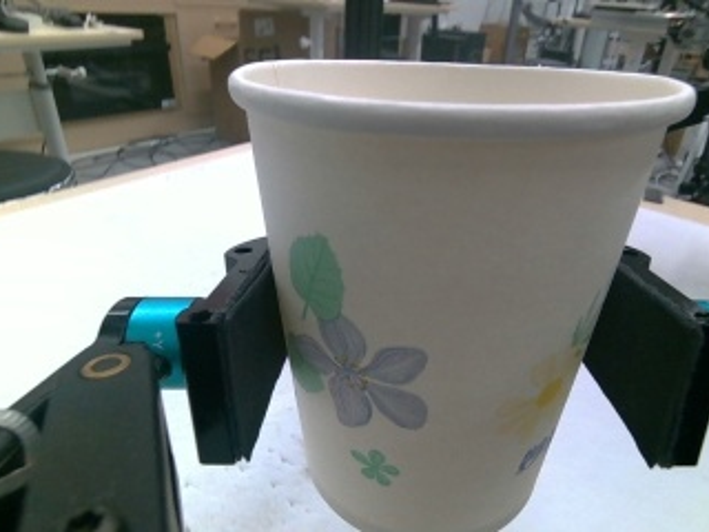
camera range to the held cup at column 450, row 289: 0.06 m.
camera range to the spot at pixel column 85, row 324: 0.27 m.
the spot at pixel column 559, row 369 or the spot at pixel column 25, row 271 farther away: The spot at pixel column 25, row 271.
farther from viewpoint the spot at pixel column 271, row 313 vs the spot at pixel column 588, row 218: The spot at pixel column 271, row 313.
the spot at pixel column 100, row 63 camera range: 2.39 m.
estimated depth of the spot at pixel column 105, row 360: 0.07 m.
